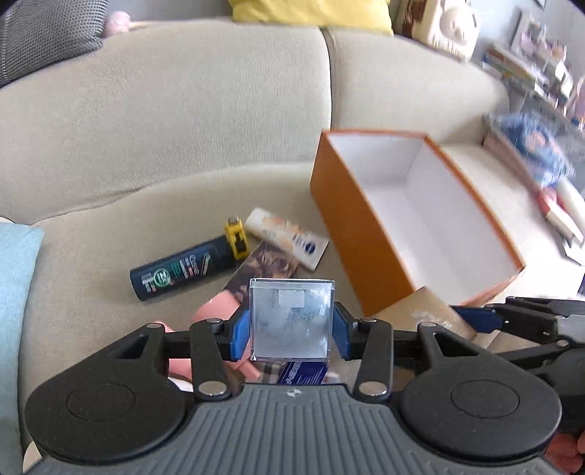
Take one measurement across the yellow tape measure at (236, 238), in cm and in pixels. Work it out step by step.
Actual size ~ 5.2 cm
Opposite edges: (230, 217), (243, 260)
Size in pixels = sqrt((243 - 230)**2 + (260 - 217)**2) = 45 px
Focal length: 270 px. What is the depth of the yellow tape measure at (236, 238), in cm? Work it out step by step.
Depth = focal length * actual size / size in pixels = 270 * 5.2 / 45 = 31.2 cm
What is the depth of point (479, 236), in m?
0.351
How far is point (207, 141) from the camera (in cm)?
44.0
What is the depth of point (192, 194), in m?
0.402
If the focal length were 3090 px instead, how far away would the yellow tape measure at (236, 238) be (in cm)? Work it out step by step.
Depth = focal length * actual size / size in pixels = 3090 * 5.2 / 45 = 357.1 cm
